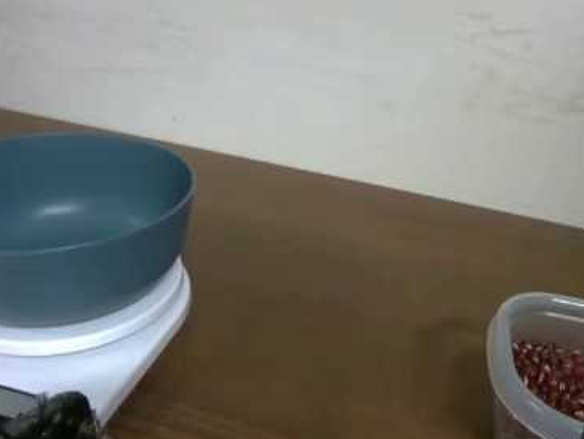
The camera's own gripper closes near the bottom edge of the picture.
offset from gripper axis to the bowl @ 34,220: 230 millimeters left and 77 millimeters down.
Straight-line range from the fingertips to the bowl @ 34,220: 365 millimeters.
